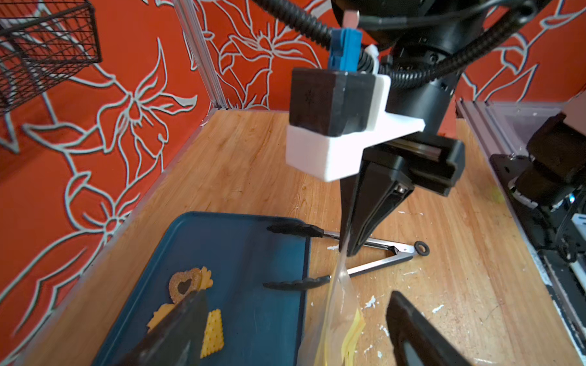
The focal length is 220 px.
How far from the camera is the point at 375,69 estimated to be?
0.11 meters

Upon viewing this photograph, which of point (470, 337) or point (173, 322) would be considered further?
point (470, 337)

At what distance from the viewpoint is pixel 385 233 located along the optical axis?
0.38 metres

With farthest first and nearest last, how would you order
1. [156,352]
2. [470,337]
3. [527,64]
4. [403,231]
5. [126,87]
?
[527,64], [126,87], [403,231], [470,337], [156,352]

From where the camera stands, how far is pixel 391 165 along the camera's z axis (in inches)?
6.40

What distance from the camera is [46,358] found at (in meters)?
0.32

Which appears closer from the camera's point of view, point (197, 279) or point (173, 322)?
point (173, 322)

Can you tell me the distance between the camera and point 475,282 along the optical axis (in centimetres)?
31.3

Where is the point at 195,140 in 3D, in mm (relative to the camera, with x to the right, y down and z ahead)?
(-271, -112, 612)

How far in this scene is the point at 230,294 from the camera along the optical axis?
0.34 m

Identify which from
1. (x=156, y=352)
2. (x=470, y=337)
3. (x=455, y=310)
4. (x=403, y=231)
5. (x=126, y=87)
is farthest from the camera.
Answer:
(x=126, y=87)

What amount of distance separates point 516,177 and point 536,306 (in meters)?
0.22

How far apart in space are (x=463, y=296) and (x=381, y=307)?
116mm

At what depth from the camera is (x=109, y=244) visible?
1.436ft

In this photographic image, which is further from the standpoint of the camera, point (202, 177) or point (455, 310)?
point (202, 177)

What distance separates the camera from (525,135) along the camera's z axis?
0.48 meters

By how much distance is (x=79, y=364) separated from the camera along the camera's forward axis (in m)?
0.31

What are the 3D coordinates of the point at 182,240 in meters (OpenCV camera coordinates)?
(-0.203, 0.098, 0.409)

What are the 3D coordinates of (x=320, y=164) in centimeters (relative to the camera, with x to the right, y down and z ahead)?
(1.3, -0.8, 10.1)

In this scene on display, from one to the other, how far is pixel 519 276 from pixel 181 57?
2.728 feet

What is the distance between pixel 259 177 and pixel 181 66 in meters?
0.39

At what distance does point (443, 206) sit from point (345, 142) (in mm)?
393

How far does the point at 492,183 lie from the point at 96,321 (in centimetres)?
71.3
